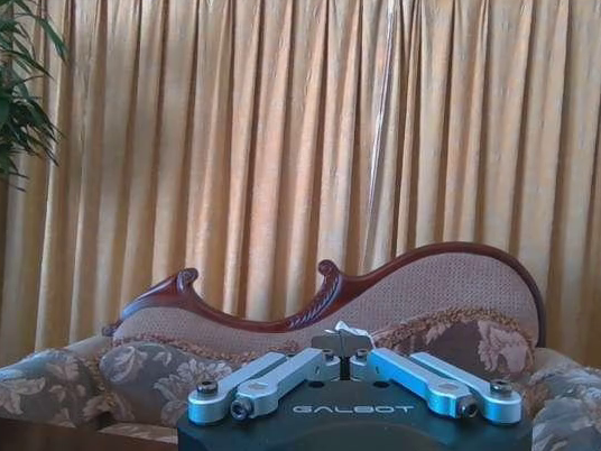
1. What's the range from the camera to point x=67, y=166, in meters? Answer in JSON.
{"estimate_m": 2.43}
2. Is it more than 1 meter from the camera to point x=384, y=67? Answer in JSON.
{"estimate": true}
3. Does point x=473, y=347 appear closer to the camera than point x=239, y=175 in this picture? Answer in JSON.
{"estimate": true}
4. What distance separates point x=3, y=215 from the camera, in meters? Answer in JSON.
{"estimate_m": 2.43}
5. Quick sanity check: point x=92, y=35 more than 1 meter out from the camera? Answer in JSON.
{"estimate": true}
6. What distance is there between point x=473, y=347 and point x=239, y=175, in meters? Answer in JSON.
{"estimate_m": 1.44}
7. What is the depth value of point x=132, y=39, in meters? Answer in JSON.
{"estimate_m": 2.40}
